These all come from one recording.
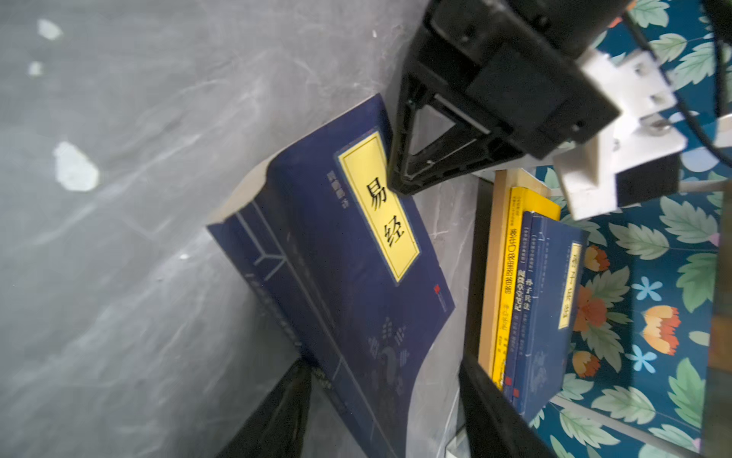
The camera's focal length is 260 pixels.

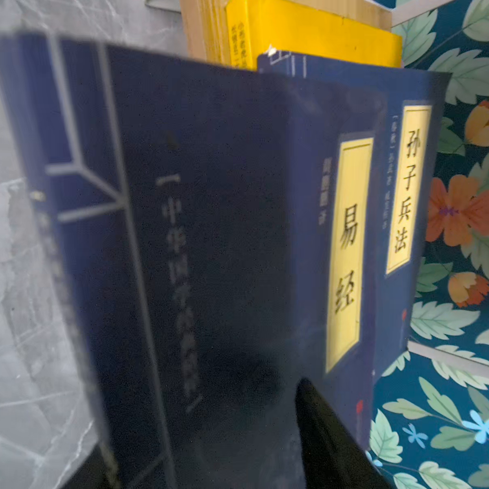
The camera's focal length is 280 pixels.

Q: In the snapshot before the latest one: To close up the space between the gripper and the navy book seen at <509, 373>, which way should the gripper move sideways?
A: Right.
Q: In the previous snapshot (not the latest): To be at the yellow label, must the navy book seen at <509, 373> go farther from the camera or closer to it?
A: Closer.
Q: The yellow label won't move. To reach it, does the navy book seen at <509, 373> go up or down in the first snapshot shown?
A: Up.
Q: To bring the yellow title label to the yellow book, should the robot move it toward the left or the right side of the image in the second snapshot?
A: Left.
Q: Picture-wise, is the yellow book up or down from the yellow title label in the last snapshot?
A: Up.
